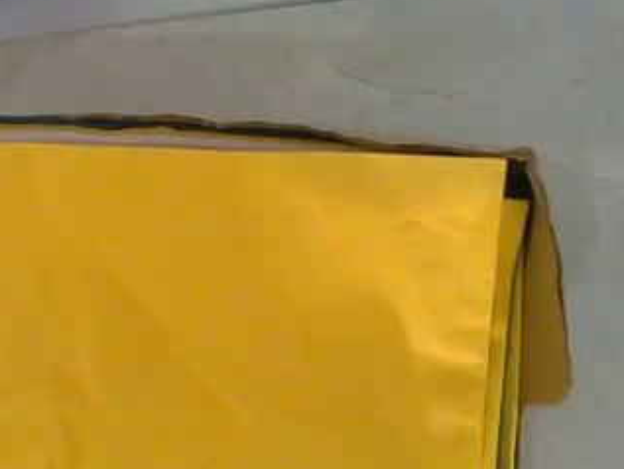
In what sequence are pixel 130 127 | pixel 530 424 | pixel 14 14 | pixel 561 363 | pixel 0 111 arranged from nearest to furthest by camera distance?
pixel 561 363, pixel 130 127, pixel 530 424, pixel 0 111, pixel 14 14

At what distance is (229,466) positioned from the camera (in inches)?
8.31

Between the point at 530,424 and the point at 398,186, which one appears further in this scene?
the point at 530,424

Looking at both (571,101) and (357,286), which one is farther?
(571,101)

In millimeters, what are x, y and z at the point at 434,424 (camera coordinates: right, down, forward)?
(32, 51, 210)

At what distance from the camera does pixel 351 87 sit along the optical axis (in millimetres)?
271

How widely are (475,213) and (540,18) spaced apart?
0.316ft

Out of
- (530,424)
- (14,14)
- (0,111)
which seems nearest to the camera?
(530,424)

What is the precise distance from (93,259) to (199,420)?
0.177 ft

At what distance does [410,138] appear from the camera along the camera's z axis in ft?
0.861

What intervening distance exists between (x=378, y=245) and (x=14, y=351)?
106mm

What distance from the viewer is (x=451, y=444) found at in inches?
8.22

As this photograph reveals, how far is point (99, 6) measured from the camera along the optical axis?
0.306 metres

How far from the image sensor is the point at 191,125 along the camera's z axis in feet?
0.726

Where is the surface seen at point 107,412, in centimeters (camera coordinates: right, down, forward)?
(-5.8, 5.0, 21.1)

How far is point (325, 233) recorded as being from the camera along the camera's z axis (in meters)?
0.209

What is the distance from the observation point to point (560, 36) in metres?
0.266

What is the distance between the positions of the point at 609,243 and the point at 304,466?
116 millimetres

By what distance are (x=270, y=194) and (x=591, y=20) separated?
5.09 inches

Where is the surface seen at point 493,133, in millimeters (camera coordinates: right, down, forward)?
(58, -32, 261)

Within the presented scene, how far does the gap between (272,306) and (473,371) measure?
56mm

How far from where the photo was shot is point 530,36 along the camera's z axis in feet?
0.877
